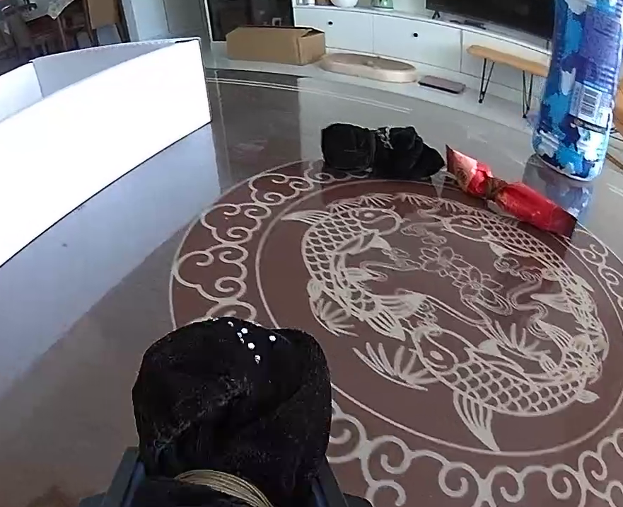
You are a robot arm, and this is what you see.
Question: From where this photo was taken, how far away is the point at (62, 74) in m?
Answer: 0.514 meters

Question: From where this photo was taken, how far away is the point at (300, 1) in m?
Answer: 2.852 meters

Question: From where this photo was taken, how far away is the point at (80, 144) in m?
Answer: 0.329 meters

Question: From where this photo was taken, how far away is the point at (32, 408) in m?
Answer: 0.180 meters

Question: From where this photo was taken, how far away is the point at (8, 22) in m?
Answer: 3.419 meters

